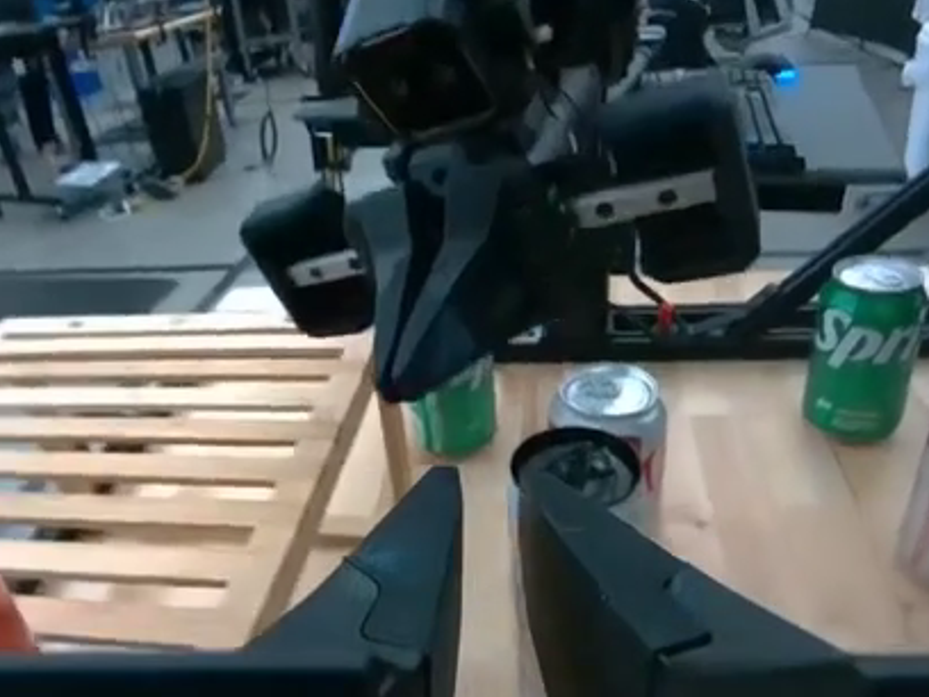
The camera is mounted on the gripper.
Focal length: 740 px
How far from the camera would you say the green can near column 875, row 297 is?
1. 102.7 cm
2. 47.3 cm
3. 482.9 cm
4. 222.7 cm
2.
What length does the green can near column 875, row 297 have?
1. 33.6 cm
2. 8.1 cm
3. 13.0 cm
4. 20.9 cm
3.
